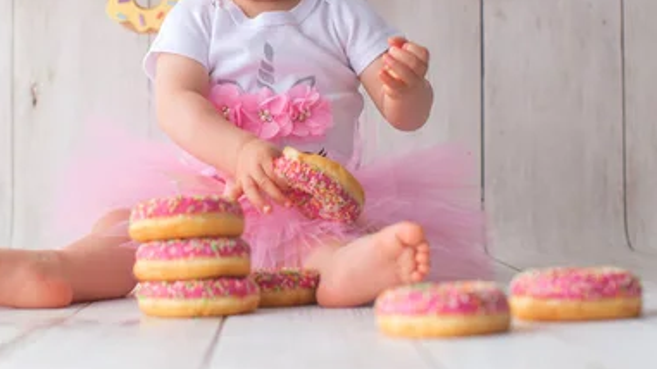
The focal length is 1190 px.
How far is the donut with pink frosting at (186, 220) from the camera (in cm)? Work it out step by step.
Endpoints: (128, 223), (244, 215)
True span ≈ 12.1 cm
Span in pixels = √((244 - 128)² + (223 - 215)²) = 116 px
Depth = focal length × true span / span in pixels = 1190 × 12.1 / 116 = 124.1 cm
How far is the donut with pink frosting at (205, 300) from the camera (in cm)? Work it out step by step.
Endpoints: (137, 301), (260, 295)
True span ≈ 12.6 cm
Span in pixels = √((260 - 137)² + (301 - 295)²) = 123 px
Depth = focal length × true span / span in pixels = 1190 × 12.6 / 123 = 121.9 cm
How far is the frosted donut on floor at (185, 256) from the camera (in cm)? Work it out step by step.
Endpoints: (133, 264), (250, 257)
True span ≈ 12.0 cm
Span in pixels = √((250 - 133)² + (264 - 257)²) = 117 px
Depth = focal length × true span / span in pixels = 1190 × 12.0 / 117 = 122.1 cm
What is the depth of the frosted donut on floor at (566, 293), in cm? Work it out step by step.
Endpoints: (508, 293), (642, 293)
True span ≈ 12.6 cm
Span in pixels = 642 - 508 = 134 px
Depth = focal length × true span / span in pixels = 1190 × 12.6 / 134 = 111.9 cm
